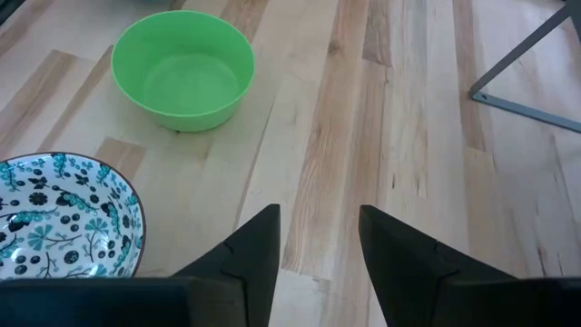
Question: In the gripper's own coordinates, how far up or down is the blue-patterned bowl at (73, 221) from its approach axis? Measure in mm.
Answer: 57 millimeters down.

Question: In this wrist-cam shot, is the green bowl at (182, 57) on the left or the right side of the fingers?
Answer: Left.

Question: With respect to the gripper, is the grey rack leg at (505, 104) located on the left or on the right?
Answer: Right.

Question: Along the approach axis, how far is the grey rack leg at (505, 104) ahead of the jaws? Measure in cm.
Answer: ~28.0 centimeters.

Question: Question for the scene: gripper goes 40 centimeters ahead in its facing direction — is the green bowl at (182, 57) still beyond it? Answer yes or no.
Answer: No.

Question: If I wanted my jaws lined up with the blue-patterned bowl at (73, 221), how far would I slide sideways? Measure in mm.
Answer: 171 millimeters left.

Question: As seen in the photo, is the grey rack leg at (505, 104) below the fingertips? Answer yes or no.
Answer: No.

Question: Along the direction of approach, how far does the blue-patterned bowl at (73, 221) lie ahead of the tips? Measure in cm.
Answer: ~8.9 centimeters.

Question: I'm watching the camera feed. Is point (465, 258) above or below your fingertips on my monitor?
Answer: Below.

